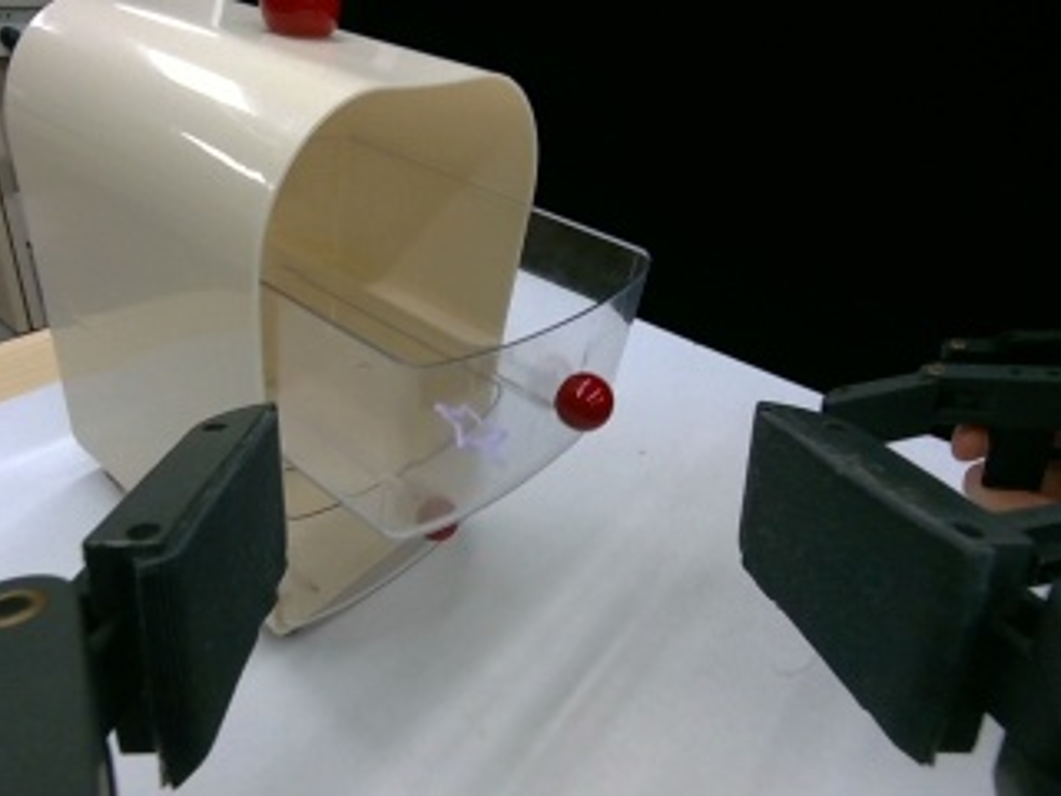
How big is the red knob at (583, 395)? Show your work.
Real span ≈ 1.6 cm
Edge pixels: (583, 373), (583, 429)
Span in pixels = 429 − 373 = 56 px
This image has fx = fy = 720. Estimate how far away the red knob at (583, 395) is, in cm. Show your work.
Depth = focal length × real span ÷ span in pixels = 720 × 1.6 ÷ 56 = 20.6 cm
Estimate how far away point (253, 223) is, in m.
0.186
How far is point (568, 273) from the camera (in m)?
0.269
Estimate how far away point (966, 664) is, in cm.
6.8
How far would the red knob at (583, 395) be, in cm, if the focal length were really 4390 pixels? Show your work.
Depth = focal length × real span ÷ span in pixels = 4390 × 1.6 ÷ 56 = 125.4 cm
